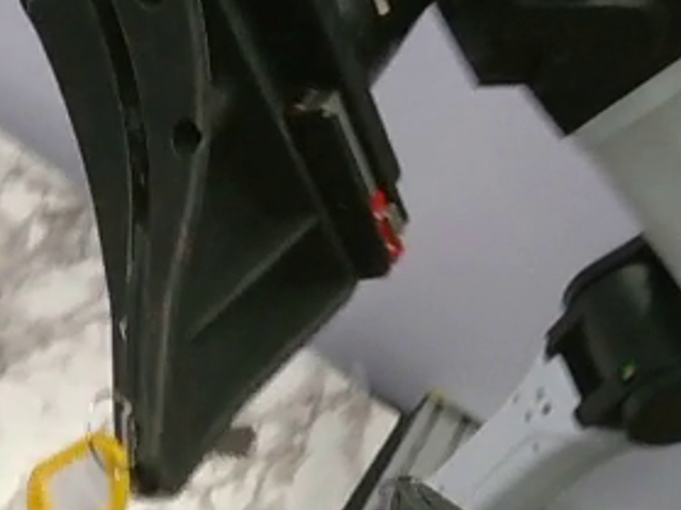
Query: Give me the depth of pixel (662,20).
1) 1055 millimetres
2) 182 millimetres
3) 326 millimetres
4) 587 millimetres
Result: 3
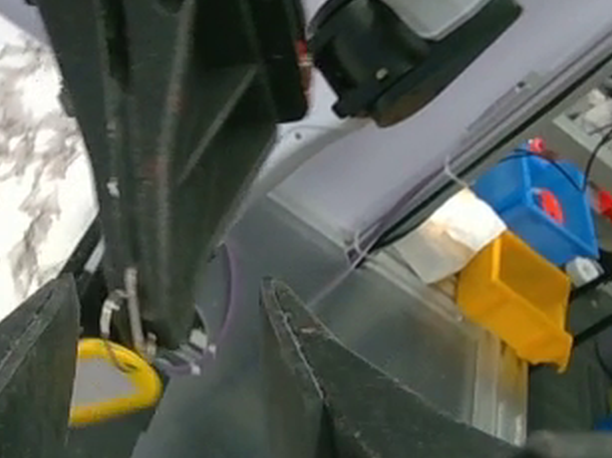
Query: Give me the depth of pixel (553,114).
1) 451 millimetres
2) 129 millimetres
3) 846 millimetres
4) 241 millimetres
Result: 3
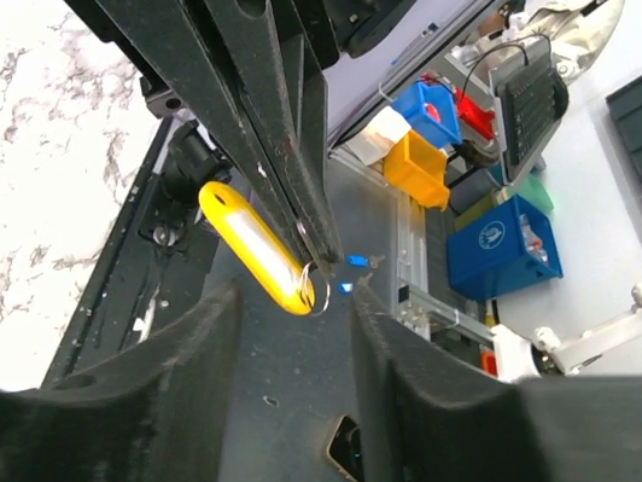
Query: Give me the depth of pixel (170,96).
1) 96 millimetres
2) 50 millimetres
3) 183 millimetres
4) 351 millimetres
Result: 3
